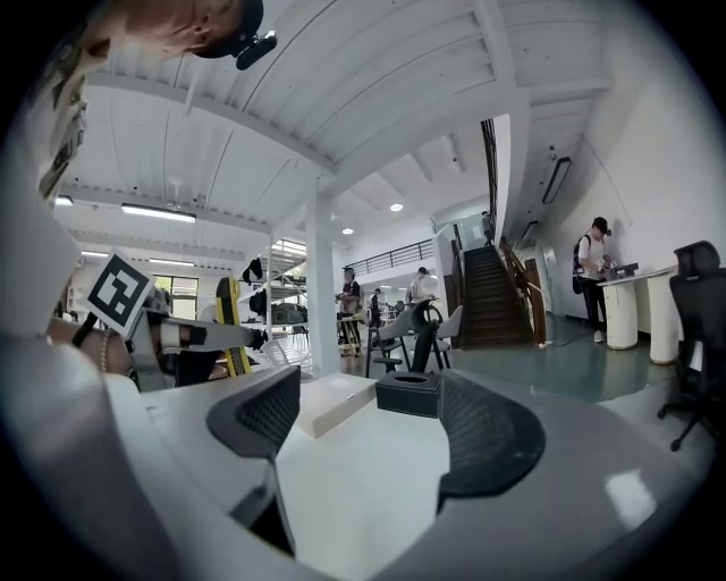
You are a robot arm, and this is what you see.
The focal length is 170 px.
How much extra distance from the camera does the spot at (504,280) have compared with the knife at (224,297)? Answer in m. Just the number.
3.27

Would you say the spot at (320,375) sits under 3 m away from the camera?
Yes

Compute the depth of the spot at (246,188) in camera coordinates. Answer in m. Just the number.
1.93

Q: distance between the knife at (224,297) and the spot at (500,323)? Answer in m. Just the number.
3.66

